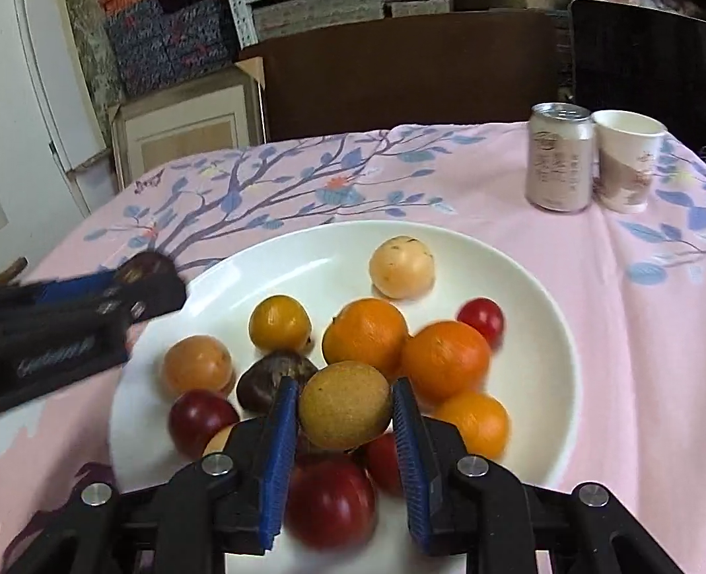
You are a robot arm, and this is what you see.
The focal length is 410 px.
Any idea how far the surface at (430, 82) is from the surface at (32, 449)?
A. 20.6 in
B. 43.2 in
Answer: B. 43.2 in
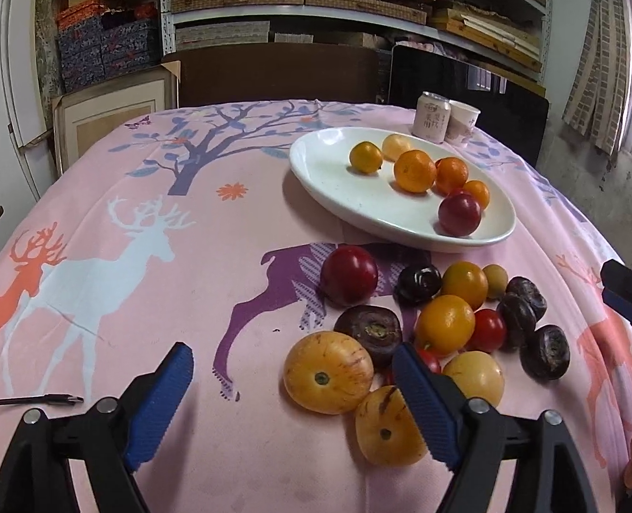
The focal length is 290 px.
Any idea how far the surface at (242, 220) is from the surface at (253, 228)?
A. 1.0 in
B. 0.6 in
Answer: B. 0.6 in
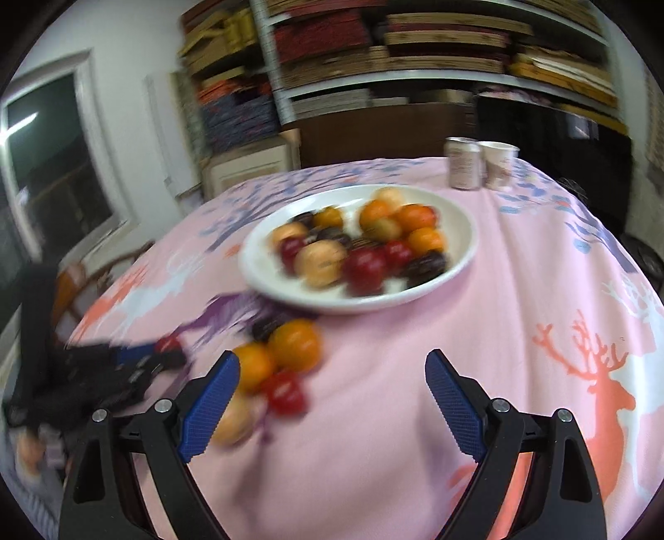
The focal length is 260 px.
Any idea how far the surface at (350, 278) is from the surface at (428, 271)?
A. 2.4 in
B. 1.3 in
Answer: A. 2.4 in
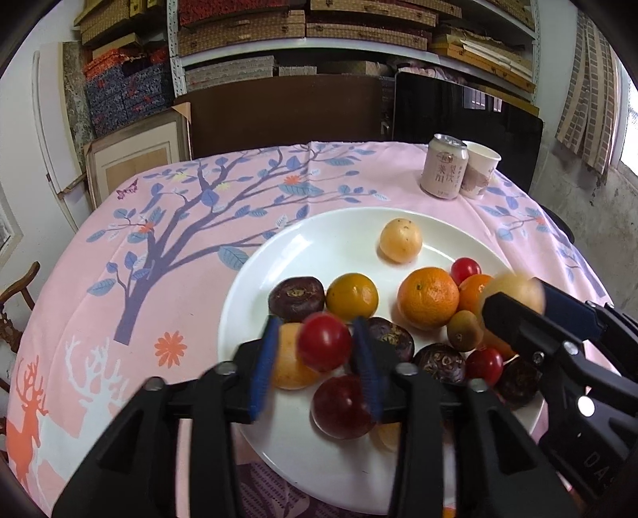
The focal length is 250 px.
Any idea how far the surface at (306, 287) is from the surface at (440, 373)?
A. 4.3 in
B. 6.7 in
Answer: A. 4.3 in
